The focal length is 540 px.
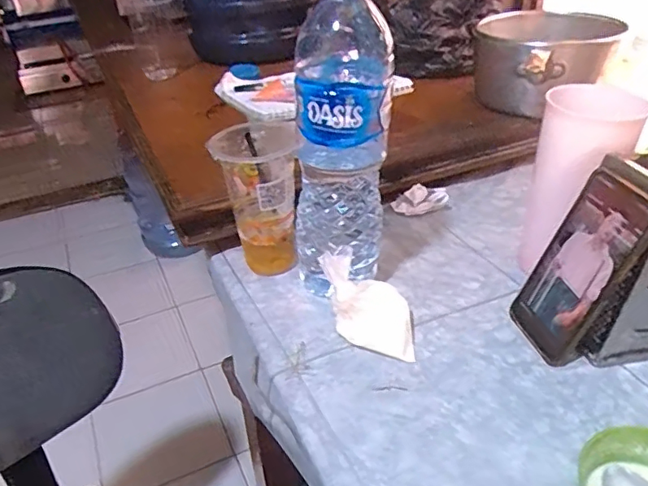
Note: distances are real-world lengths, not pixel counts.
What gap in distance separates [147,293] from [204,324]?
0.857 ft

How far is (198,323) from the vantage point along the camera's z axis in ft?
5.774

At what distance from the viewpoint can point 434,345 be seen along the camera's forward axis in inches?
20.62

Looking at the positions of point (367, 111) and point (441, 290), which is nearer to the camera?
point (367, 111)

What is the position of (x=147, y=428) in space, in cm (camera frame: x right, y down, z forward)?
(-48.0, 50.5, 144.3)

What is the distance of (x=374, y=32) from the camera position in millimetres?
442

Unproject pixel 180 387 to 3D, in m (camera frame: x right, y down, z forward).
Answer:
(-0.398, 0.399, 1.473)

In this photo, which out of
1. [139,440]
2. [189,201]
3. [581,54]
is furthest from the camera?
[139,440]

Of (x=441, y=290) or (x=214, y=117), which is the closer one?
(x=441, y=290)

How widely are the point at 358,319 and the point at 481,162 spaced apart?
356 mm

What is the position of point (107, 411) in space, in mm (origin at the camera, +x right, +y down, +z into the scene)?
(-595, 464, 1454)

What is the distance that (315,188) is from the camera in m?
0.531

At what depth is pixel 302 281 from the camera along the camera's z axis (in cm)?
61.0

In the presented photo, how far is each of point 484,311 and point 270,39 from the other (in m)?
0.763

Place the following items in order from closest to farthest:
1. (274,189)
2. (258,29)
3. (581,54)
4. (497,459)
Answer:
(497,459) → (274,189) → (581,54) → (258,29)

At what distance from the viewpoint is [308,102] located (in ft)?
1.506

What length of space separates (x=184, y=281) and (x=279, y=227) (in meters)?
1.382

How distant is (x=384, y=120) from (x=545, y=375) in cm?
26.9

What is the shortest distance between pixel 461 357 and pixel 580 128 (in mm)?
240

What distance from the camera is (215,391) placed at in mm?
1452

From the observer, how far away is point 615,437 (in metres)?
0.391

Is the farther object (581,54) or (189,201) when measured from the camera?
(581,54)

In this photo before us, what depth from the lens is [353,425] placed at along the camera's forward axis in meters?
0.447
